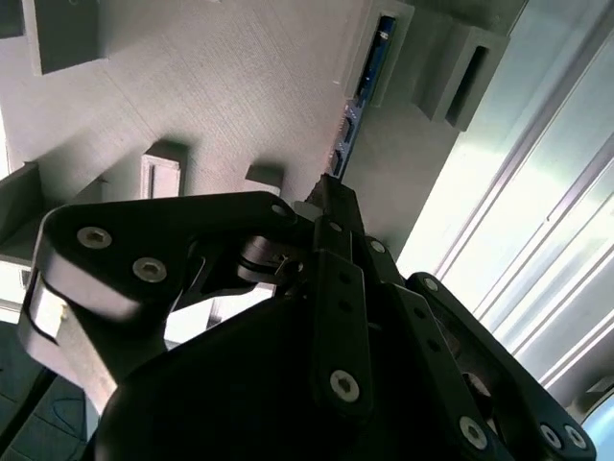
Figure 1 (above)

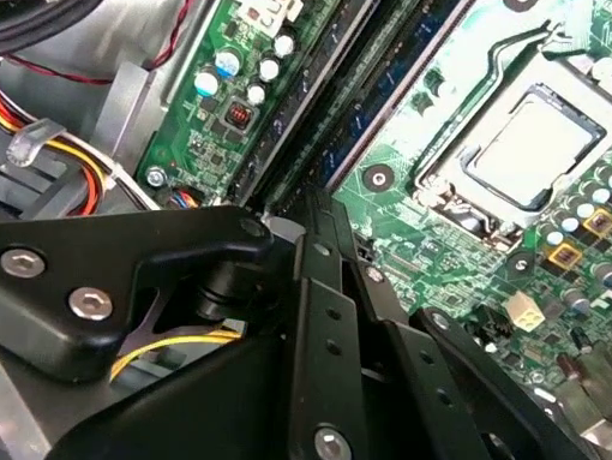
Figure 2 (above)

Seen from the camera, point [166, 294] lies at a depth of 10.1 cm.
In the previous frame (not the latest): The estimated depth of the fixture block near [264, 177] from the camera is 18.1 cm.
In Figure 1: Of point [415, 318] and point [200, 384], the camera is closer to point [200, 384].
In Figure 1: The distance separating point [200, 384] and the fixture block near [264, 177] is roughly 12.8 cm.
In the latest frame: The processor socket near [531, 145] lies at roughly 17.3 cm from the camera.
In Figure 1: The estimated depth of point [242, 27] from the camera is 15.2 cm.
